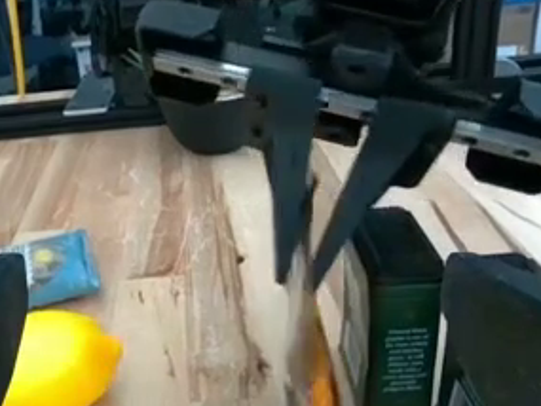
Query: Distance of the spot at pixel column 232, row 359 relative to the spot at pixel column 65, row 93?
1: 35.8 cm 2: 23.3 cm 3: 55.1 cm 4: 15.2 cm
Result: 3
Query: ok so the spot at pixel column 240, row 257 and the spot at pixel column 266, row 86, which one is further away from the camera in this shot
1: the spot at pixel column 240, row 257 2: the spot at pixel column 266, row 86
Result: 1
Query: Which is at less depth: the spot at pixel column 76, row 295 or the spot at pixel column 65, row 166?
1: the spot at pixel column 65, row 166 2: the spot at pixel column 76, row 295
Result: 2
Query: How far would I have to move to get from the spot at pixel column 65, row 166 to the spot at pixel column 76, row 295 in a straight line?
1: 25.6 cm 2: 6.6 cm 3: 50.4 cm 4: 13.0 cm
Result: 1
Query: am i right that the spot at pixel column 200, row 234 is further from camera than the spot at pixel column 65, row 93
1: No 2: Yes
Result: 1
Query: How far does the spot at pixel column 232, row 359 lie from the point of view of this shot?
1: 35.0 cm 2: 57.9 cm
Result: 1
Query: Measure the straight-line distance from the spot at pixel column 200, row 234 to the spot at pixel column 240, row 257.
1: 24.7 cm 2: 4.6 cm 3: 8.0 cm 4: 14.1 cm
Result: 2
